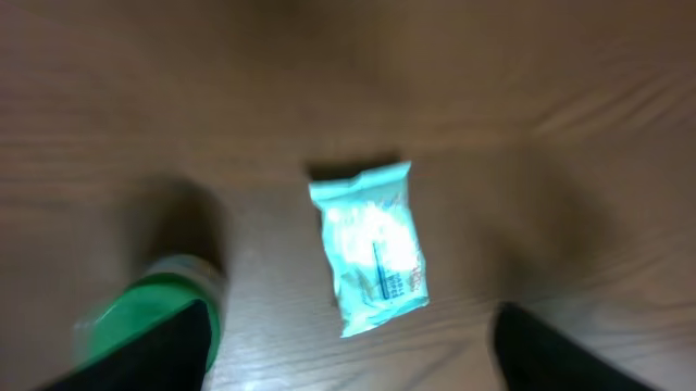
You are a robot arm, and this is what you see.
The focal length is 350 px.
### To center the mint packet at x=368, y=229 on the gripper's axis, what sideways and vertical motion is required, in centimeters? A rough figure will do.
The gripper should go 1 centimeter to the right and 8 centimeters down.

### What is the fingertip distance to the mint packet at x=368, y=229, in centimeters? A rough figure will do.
Looks like 19 centimeters.

